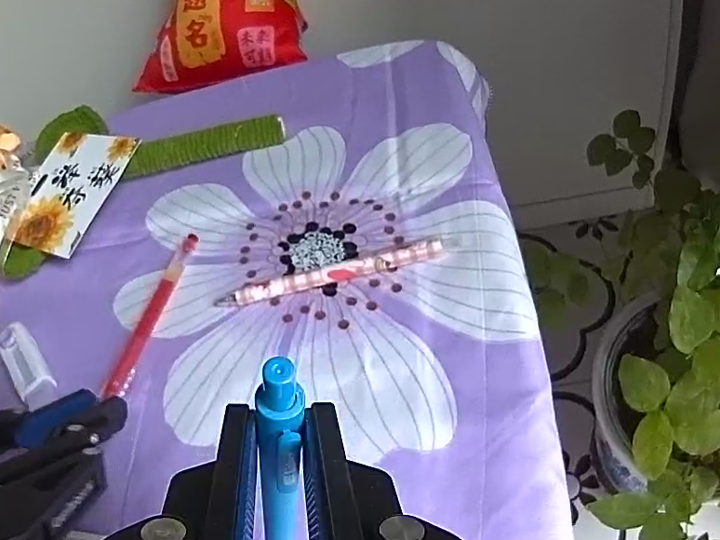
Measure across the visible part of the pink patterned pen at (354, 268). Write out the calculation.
Actual span: about 13.6 cm
Opposite edges: (216, 303), (445, 246)
Span in the image = sqrt((445 - 216)^2 + (303 - 246)^2) = 236 px
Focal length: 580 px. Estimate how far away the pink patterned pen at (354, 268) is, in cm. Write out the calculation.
Distance = focal length * actual span / span in the image = 580 * 13.6 / 236 = 33.4 cm
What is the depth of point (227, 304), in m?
0.334
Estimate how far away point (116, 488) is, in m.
0.281
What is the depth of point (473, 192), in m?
0.325
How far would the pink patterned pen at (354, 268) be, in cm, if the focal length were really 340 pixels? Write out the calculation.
Distance = focal length * actual span / span in the image = 340 * 13.6 / 236 = 19.6 cm
